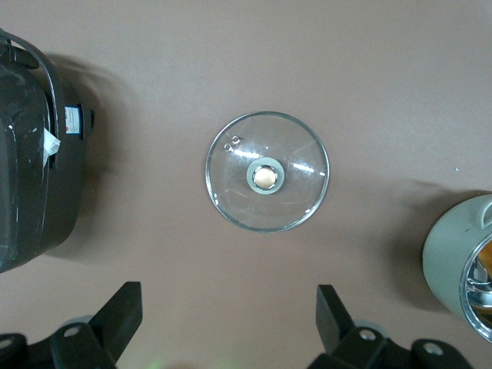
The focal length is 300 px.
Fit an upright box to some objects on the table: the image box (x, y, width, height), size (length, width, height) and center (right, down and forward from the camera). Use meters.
1. glass pot lid: [206, 111, 123, 122], [0.233, 0.232, 0.056], [0.040, -0.018, 0.559] m

